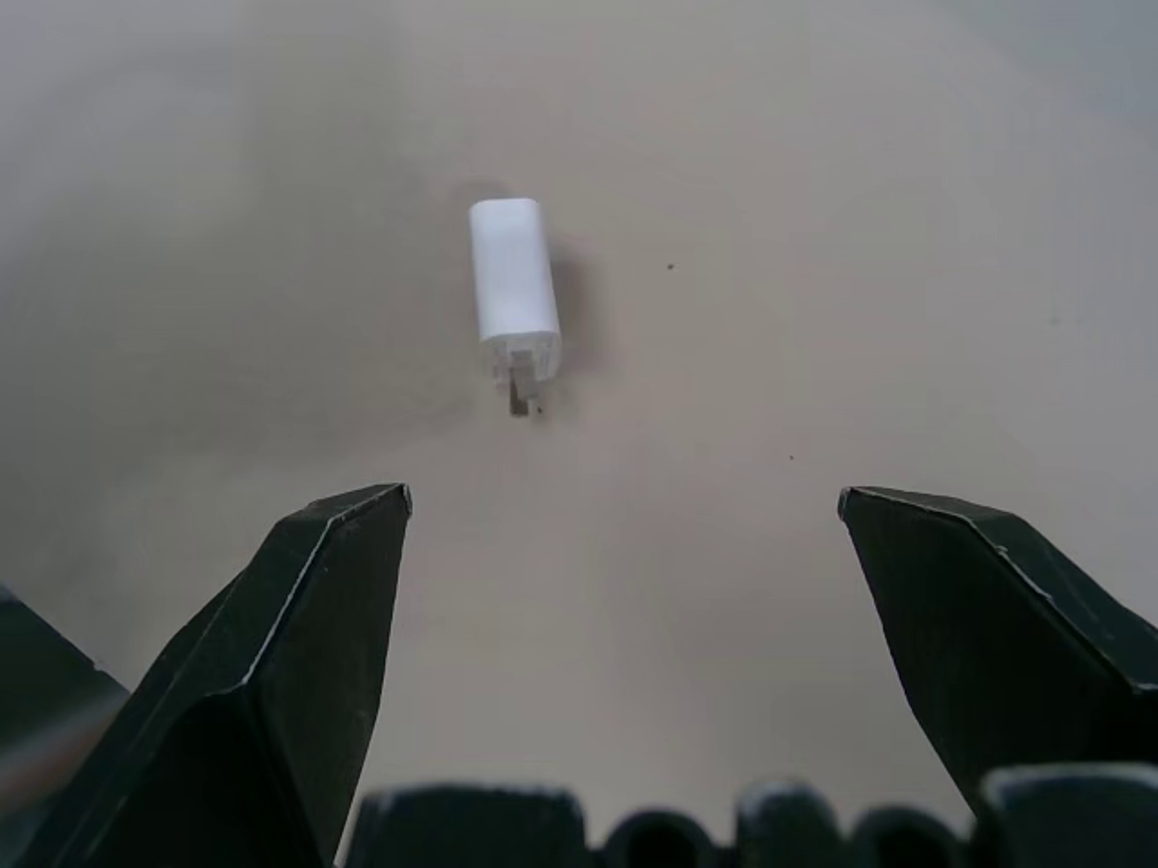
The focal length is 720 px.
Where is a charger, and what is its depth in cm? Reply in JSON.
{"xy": [512, 292], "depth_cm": 21.4}
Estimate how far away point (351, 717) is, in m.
0.076
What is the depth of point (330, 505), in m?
0.085
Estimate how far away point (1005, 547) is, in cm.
7.0
